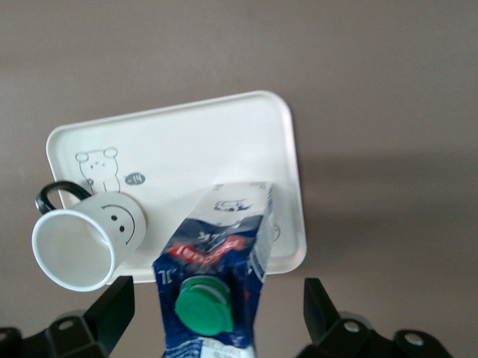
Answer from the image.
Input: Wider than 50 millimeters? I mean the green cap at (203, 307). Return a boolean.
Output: False
